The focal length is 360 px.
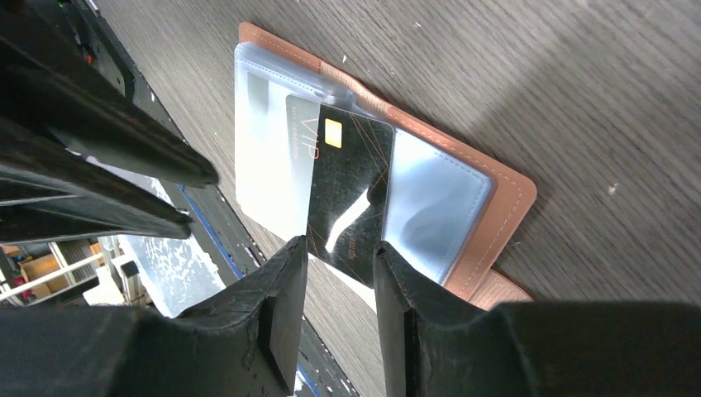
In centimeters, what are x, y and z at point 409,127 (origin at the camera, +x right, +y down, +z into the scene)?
(2.3, -2.7, 13.0)

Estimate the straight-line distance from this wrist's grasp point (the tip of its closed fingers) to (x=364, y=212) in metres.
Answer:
0.02

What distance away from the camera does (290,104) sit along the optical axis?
15.0cm

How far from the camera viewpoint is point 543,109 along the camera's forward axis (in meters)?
0.10

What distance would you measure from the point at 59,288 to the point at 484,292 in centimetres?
408.1

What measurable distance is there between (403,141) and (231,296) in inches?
3.06

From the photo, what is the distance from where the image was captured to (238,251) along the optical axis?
30.7 cm

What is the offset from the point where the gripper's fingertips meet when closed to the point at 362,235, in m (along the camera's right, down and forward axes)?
(0.010, -0.004, 0.008)

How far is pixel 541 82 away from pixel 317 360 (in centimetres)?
25.1

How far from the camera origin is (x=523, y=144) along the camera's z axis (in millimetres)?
110

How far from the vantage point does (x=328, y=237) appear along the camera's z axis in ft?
0.56

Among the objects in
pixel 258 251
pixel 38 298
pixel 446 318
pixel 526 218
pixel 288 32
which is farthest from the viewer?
pixel 38 298

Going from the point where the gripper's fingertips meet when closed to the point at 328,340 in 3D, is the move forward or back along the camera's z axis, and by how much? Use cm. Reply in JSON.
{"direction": "forward", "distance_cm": 10.4}

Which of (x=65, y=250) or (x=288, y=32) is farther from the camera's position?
(x=65, y=250)

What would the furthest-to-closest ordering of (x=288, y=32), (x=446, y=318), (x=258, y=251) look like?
1. (x=258, y=251)
2. (x=288, y=32)
3. (x=446, y=318)

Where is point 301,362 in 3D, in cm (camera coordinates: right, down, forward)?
(-3.8, 13.6, 30.4)

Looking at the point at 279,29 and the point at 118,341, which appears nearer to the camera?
the point at 118,341

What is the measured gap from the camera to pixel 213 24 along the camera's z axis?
0.20 meters

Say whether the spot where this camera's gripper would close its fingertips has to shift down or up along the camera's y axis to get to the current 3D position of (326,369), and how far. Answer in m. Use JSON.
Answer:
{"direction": "down", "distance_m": 0.110}

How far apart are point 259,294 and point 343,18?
109 mm

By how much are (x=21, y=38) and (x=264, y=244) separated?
0.591 ft

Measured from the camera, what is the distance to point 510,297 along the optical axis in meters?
0.13

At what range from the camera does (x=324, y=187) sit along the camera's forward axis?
157 millimetres

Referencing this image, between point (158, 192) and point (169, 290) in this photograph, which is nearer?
point (158, 192)

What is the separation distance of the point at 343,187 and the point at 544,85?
0.08 metres

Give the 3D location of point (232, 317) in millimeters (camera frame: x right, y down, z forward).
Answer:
(-22, 22, 70)

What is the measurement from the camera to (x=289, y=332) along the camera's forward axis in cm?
9.9
